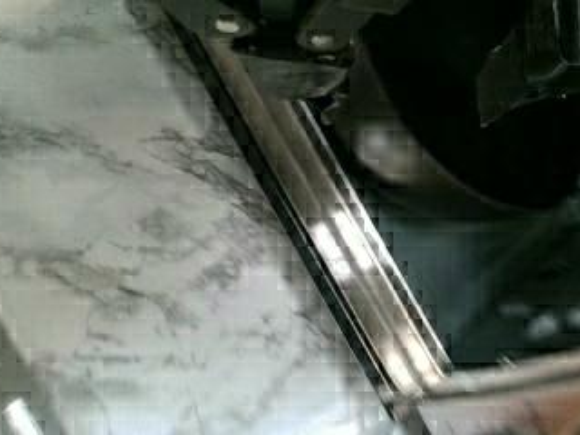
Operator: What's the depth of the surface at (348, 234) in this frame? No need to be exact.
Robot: ~0.26 metres
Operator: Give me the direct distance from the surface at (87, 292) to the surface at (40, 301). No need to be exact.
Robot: ~0.02 metres
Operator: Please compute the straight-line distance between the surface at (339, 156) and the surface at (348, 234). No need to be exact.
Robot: ~0.04 metres
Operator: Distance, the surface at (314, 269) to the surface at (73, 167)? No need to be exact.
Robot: ~0.11 metres
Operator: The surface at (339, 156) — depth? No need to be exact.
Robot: ~0.26 metres
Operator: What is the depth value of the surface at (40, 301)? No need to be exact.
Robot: ~0.22 metres
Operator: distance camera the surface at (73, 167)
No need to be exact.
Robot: ~0.25 metres
